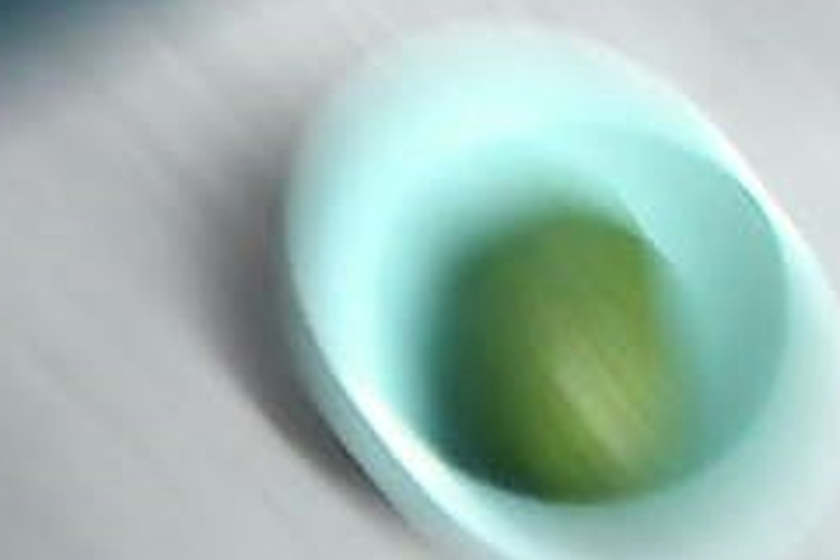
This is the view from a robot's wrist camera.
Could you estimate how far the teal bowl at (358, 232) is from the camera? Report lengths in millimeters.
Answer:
364 millimeters.
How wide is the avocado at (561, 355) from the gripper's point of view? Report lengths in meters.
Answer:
0.056 meters.
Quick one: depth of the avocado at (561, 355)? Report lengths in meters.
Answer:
0.343 meters.
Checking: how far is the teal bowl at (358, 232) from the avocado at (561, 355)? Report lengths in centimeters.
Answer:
5.8 centimeters.
